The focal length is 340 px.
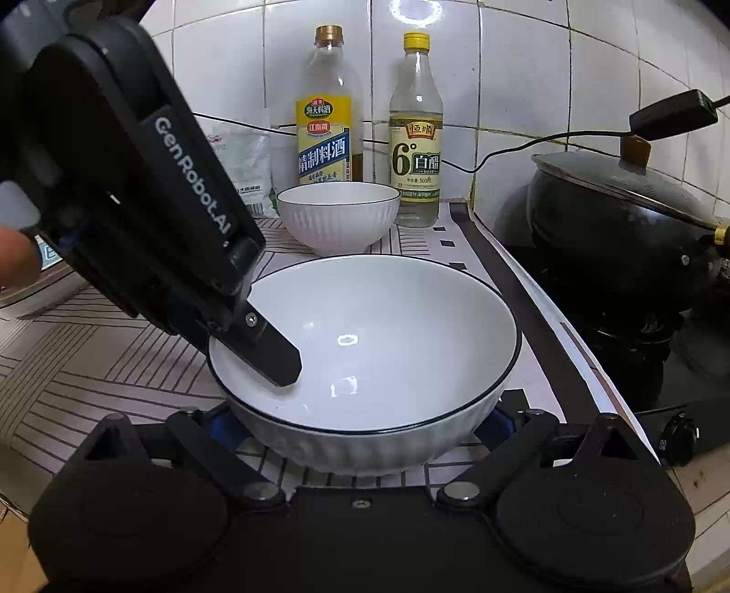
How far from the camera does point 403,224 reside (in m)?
0.417

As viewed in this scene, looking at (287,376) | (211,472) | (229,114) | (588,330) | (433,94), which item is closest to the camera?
(211,472)

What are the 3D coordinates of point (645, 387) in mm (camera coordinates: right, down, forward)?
(285, 72, 244)

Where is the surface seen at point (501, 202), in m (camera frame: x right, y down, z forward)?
(0.219, -0.176, 0.475)

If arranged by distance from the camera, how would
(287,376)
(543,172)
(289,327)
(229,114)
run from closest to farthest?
(287,376)
(289,327)
(543,172)
(229,114)

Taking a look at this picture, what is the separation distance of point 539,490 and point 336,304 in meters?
0.132

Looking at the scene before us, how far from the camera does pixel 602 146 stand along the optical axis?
402 millimetres

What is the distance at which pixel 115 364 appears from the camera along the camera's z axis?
7.52 inches

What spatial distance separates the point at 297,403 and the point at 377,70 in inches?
17.74

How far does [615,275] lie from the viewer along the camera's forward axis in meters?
0.251

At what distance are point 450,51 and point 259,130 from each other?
29.2cm

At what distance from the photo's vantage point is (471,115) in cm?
40.9

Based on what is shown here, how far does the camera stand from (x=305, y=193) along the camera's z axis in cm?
35.6

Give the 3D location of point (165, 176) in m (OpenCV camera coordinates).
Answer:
(-0.044, -0.031, 0.063)

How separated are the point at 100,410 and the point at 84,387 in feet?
0.110

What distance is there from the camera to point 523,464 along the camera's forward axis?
0.209ft

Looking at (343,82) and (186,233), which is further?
(343,82)

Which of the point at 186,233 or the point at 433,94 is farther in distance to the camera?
the point at 433,94

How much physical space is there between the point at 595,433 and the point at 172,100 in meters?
0.134

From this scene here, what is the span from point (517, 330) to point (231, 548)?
0.351ft

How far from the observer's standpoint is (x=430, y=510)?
0.053 metres

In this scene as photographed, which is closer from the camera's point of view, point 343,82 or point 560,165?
point 560,165

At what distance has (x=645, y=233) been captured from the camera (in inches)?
8.20
